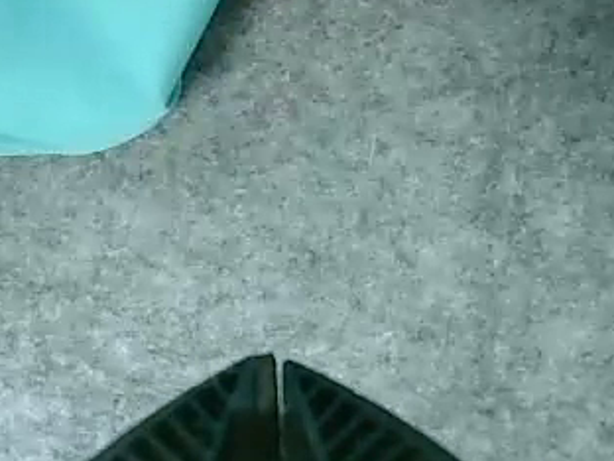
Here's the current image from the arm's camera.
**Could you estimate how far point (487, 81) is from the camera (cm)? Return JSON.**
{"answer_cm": 21.0}

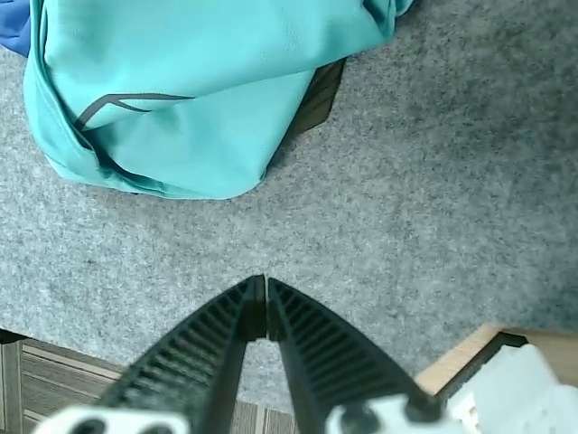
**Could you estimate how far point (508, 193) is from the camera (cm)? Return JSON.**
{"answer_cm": 21.1}

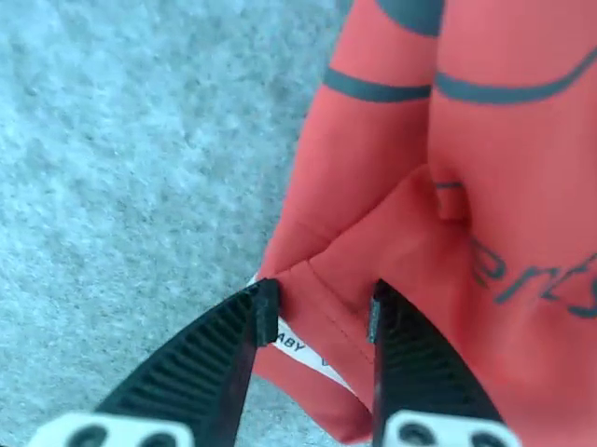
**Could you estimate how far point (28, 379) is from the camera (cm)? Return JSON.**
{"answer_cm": 19.9}

